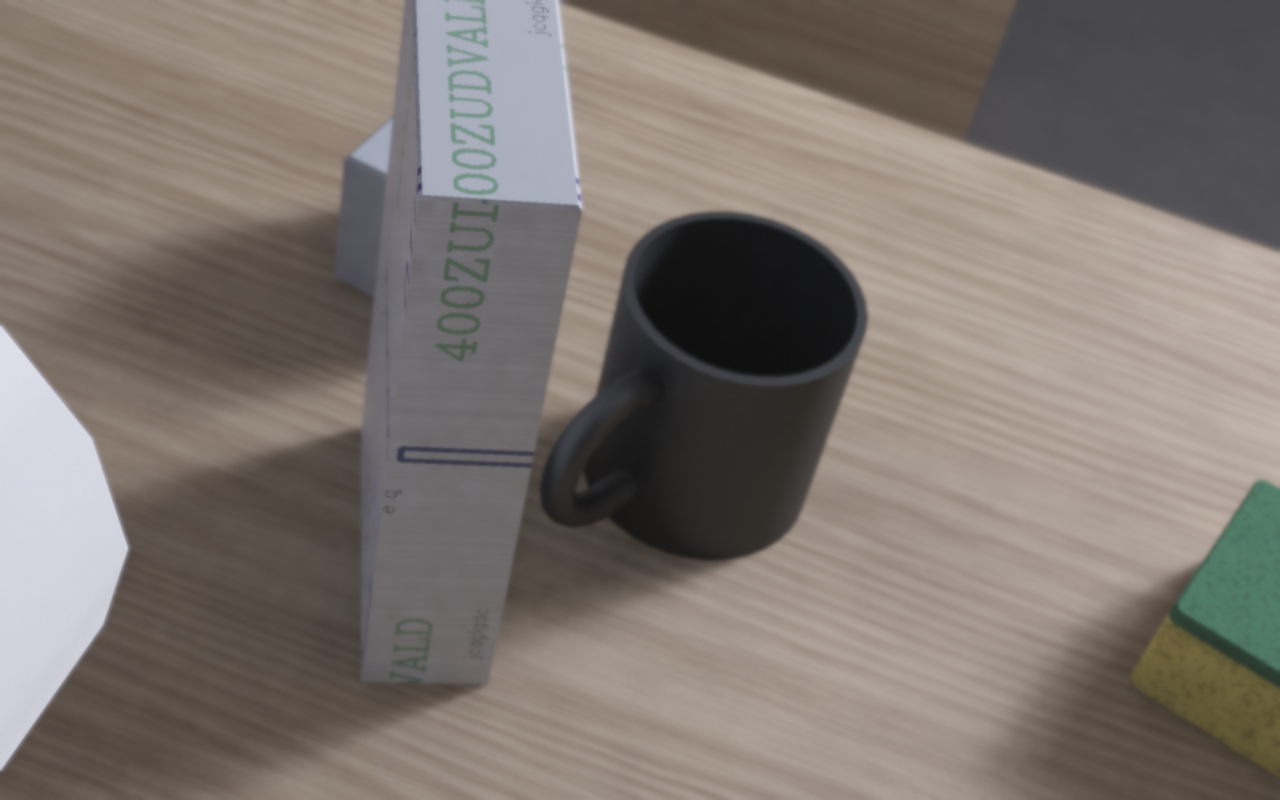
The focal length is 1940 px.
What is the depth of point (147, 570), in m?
0.54
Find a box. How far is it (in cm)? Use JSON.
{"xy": [462, 327], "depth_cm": 42.9}
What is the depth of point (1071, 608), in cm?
58.6
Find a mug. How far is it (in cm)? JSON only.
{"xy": [698, 421], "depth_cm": 53.3}
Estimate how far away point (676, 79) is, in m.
0.73
